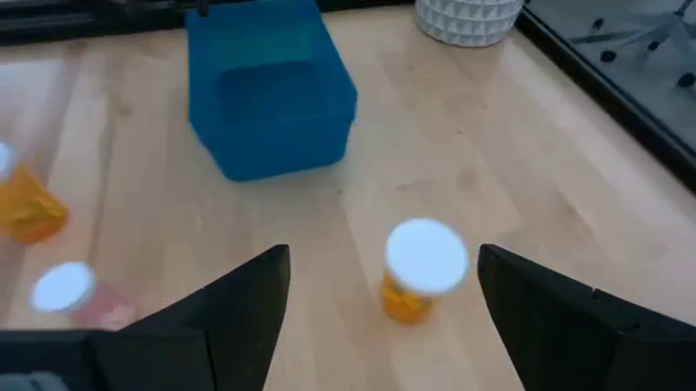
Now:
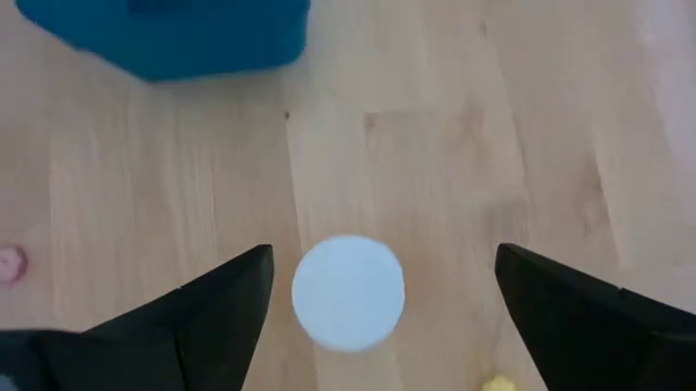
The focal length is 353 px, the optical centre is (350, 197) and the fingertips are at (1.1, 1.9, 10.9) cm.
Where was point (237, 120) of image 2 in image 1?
[304, 198]
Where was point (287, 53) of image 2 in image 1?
[335, 153]
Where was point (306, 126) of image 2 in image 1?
[354, 197]
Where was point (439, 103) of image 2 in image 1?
[443, 174]
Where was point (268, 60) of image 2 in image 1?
[323, 159]
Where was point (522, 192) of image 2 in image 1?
[521, 221]
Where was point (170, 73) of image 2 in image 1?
[255, 171]
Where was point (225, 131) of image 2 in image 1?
[296, 206]
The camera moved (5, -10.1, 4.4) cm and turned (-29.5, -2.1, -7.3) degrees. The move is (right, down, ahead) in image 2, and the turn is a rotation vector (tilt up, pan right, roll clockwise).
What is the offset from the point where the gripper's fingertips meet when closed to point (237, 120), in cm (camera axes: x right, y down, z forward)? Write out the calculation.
Same point in image 1: (304, 198)
Lens distortion: small
Corrected for the turn = (304, 198) rotated by (29.5, 2.1, 7.3) degrees = (325, -7)
Parallax in y = -7 − 120 = -127 px
Pixels from centre = -7 − 197 = -204 px
Depth = (focal length × move down − pixels from centre × move ahead) ÷ parallax = (353 × (-10.1) − (-204) × 4.4) ÷ (-127) = (-3565.3 − (-897.6)) ÷ (-127) = -2667.7 ÷ (-127) = 21.0 cm
Right of the camera = (x − centre x) × depth ÷ focal length = (237 − 350) × 21.0 ÷ 353 = -6.7 cm
Down from the camera = (y − centre y) × depth ÷ focal length = (120 − 197) × 21.0 ÷ 353 = -4.6 cm
Offset = (right, down, depth) − fingertips = (-6.7, -4.6, 21.0) − (1.1, 1.9, 10.9) = (-7.8, -6.5, 10.1) cm
Between the fingers? no
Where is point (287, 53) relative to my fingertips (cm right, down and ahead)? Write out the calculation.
Same point in image 1: (335, 153)
Lens distortion: small
Corrected for the turn = (335, 153) rotated by (29.5, 2.1, 7.3) degrees = (367, -66)
Parallax in y = -66 − 53 = -119 px
Pixels from centre = -66 − 197 = -263 px
Depth = (focal length × move down − pixels from centre × move ahead) ÷ parallax = (353 × (-10.1) − (-263) × 4.4) ÷ (-119) = (-3565.3 − (-1157.2)) ÷ (-119) = -2408.1 ÷ (-119) = 20.2 cm
Right of the camera = (x − centre x) × depth ÷ focal length = (287 − 350) × 20.2 ÷ 353 = -3.6 cm
Down from the camera = (y − centre y) × depth ÷ focal length = (53 − 197) × 20.2 ÷ 353 = -8.2 cm
Offset = (right, down, depth) − fingertips = (-3.6, -8.2, 20.2) − (1.1, 1.9, 10.9) = (-4.7, -10.1, 9.3) cm
Between the fingers? no
